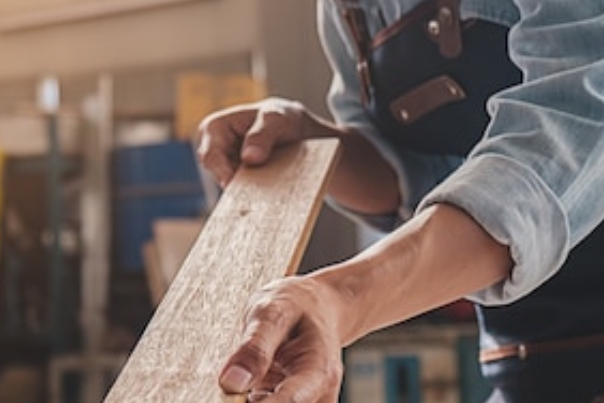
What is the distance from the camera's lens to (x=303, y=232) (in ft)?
4.54

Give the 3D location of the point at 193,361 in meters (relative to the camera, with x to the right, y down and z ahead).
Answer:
(-0.09, 0.13, 1.16)

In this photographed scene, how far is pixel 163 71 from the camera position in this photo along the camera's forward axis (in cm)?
783

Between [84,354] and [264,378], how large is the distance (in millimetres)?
6097

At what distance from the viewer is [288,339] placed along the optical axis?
1.11 metres

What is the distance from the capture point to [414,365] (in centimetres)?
593

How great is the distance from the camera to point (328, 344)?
1103 mm

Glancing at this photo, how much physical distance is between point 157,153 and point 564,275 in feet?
18.1

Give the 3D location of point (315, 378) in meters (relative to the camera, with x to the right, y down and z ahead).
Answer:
(0.01, 0.14, 1.08)

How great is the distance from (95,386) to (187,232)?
95 centimetres

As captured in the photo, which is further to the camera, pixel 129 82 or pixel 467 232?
pixel 129 82

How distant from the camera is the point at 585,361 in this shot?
1657 mm

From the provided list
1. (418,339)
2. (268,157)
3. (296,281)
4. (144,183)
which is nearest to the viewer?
(296,281)

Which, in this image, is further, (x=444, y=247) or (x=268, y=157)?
(x=268, y=157)

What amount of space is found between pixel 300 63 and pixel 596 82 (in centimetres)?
603

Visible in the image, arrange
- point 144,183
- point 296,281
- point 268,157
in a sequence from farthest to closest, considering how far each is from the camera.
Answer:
point 144,183, point 268,157, point 296,281

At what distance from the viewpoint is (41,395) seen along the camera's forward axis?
7131 mm

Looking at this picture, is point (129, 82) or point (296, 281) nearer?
point (296, 281)

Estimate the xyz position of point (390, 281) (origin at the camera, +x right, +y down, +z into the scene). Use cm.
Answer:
(7, 7, 117)

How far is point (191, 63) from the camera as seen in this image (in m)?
7.76

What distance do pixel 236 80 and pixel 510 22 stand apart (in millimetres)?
5630

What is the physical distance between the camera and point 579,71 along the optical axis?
1.28 metres

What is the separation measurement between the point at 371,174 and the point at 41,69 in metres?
6.68
